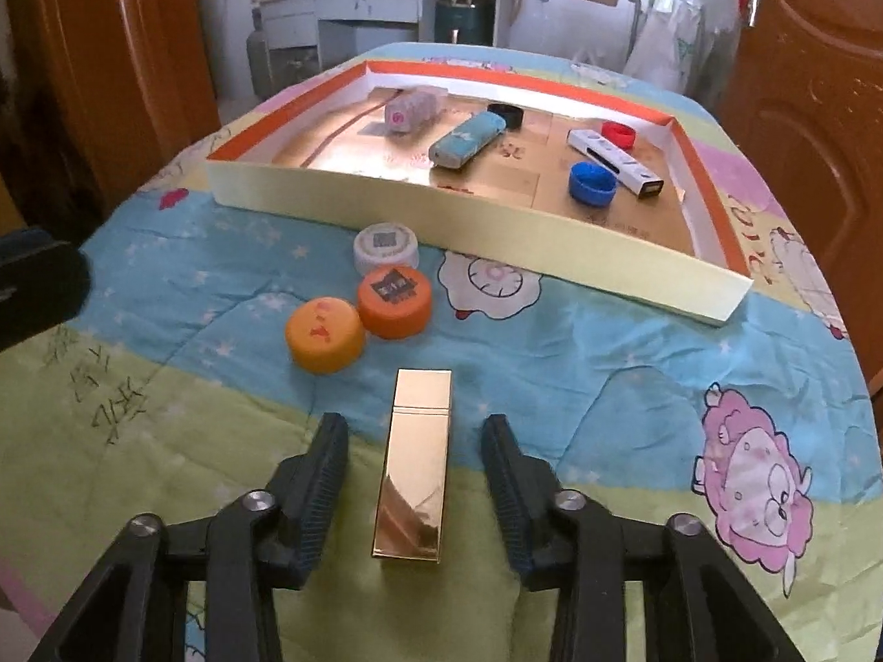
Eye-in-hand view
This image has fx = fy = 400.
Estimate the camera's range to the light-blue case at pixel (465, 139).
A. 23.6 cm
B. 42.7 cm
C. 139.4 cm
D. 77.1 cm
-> A
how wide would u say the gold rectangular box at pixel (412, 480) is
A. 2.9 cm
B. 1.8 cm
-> B
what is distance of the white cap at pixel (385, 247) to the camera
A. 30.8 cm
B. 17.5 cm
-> B
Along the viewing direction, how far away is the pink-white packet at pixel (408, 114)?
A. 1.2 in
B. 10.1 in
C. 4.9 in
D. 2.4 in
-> B
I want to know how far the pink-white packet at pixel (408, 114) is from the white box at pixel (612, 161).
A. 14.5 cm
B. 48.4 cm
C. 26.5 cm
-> A
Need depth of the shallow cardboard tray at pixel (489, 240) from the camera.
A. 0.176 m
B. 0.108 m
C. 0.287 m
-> A
